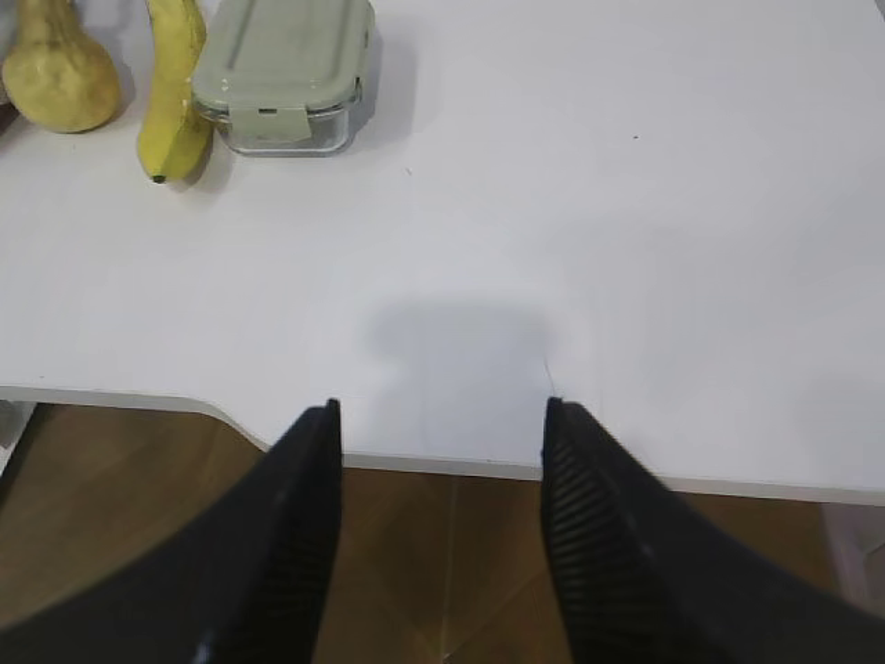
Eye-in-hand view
How far do the fingertips need to slide left or right to match up with the banana at (173,139) (cm)?

Best guess: 15.7cm to the left.

Camera view: the yellow skin at (60,75) left or right of the gripper?

Going by the photo, left.

In the direction the gripper is pointing, how far off is the yellow skin at (60,75) (cm)?

It's 36.5cm.

What's the forward offset of the banana at (173,139) from the fingertips along the tool axis (cm)?

Still 33.0cm.

Figure out if the end effector must move up or down in its own image frame to point at the yellow skin at (60,75).

Direction: up.

